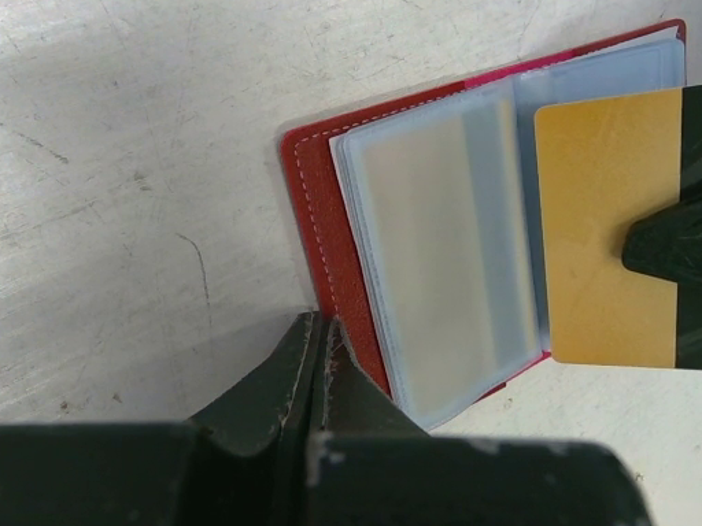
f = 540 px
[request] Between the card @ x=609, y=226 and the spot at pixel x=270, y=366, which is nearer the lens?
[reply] spot at pixel x=270, y=366
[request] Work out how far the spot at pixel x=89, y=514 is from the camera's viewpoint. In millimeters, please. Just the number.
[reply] 30
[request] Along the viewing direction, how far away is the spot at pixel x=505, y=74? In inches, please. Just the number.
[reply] 6.5
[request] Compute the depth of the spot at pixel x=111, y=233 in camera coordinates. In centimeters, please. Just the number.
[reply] 12.2
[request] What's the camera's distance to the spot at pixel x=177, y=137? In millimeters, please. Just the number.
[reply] 125
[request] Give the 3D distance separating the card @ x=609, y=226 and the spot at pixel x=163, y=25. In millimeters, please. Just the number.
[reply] 129
